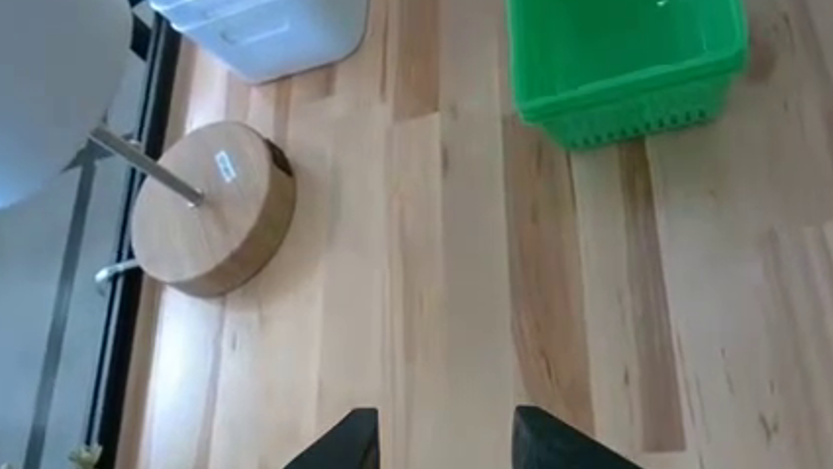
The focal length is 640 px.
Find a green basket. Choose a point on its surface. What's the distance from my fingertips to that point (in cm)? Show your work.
Where the fingertips would meet: pixel (453, 440), depth: about 11.0 cm
Green basket: pixel (628, 36), depth: about 40.7 cm
Forward = object depth - fingertip depth = 40.7 - 11.0 = 29.7 cm
Right of the fingertips: about 14.0 cm
Down from the fingertips: about -20.8 cm
Total distance = sqrt(forward^2 + right^2 + down^2) = sqrt(29.7^2 + 14.0^2 + (-20.8)^2) = 38.9 cm
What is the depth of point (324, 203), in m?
0.484
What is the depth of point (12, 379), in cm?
214.3
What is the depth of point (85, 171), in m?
2.303
